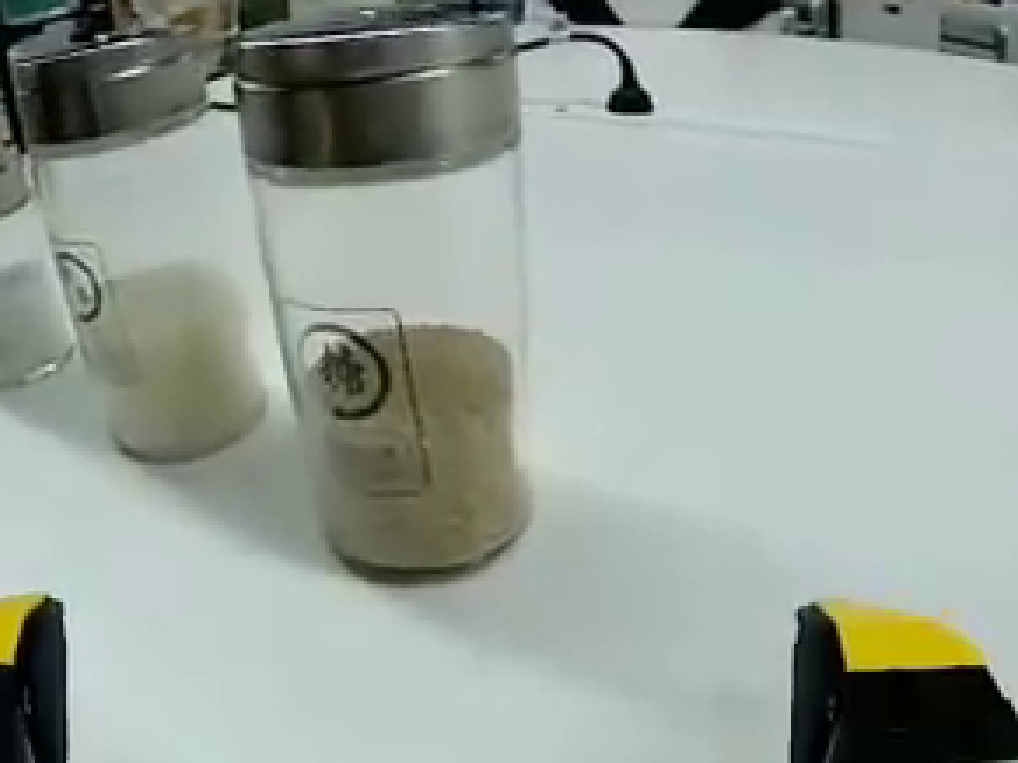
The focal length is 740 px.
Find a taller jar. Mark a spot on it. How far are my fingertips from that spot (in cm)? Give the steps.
Where the fingertips would meet: at (493, 580), depth ≈ 12.8 cm
Taller jar: at (379, 120), depth ≈ 11.7 cm
Forward = object depth - fingertip depth = 11.7 - 12.8 = -1.1 cm
Right of the fingertips ≈ -2.0 cm
Down from the fingertips ≈ -8.1 cm
Straight-line distance = sqrt(forward^2 + right^2 + down^2) = sqrt((-1.1)^2 + (-2.0)^2 + (-8.1)^2) = 8.4 cm
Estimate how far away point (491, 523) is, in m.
0.160
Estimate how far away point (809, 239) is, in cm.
31.2
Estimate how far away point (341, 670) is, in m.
0.140
